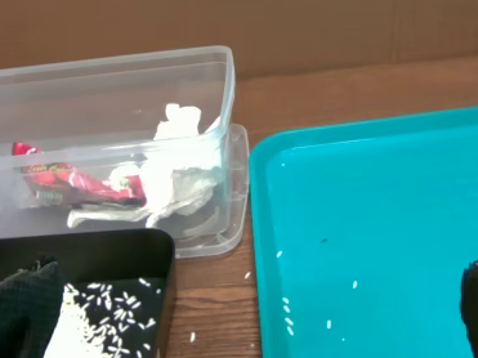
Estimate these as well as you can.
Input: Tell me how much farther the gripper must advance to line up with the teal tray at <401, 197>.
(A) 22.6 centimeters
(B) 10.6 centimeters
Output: A
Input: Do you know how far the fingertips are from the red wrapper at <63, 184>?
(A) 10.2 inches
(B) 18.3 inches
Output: A
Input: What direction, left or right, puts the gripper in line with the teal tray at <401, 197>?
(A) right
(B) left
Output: A
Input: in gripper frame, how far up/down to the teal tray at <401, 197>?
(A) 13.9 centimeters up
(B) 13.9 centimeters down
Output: B
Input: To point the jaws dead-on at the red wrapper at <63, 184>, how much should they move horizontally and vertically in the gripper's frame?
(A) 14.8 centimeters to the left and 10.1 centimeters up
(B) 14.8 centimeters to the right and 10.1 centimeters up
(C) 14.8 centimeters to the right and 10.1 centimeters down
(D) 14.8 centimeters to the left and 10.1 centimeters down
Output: D
